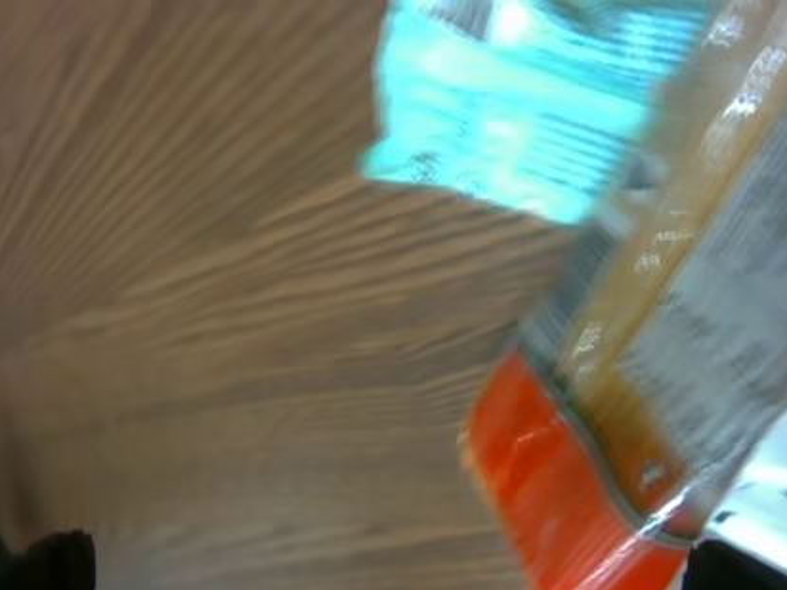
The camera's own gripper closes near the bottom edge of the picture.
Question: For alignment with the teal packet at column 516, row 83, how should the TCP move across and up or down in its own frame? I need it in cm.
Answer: right: 3.4 cm, up: 6.5 cm

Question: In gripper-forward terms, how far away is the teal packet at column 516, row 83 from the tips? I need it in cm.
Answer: approximately 10.9 cm

